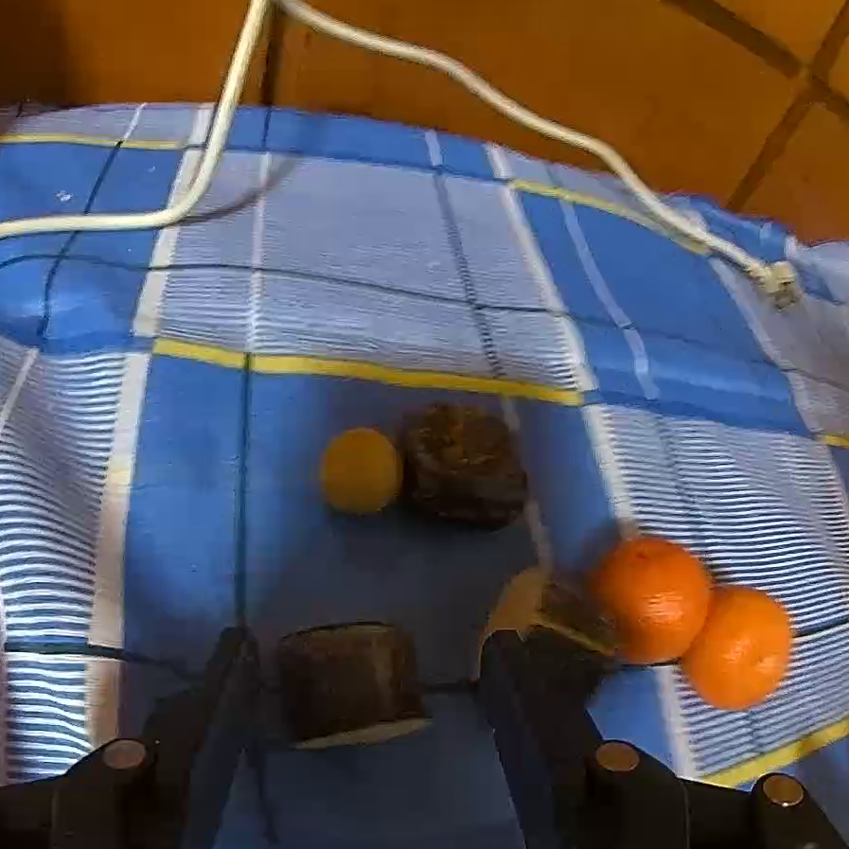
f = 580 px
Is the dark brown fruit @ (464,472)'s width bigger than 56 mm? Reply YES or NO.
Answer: NO
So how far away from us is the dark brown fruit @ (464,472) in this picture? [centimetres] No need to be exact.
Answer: Around 17 cm.
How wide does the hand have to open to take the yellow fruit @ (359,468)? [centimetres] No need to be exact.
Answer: 2 cm, roughly.
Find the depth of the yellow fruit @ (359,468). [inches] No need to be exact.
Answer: It's 6 in away.
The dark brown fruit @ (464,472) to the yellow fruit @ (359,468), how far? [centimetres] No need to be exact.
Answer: approx 3 cm
